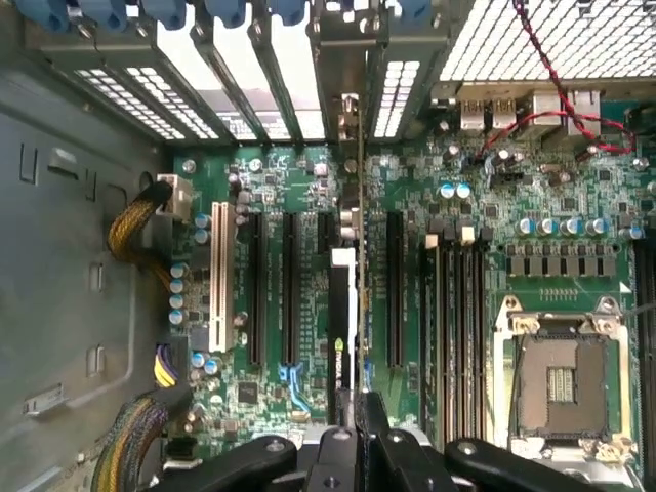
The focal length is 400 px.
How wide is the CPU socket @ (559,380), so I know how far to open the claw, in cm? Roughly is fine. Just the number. 5
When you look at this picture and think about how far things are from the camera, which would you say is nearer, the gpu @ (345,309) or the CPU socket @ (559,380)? gpu
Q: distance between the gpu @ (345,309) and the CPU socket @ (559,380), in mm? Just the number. 146
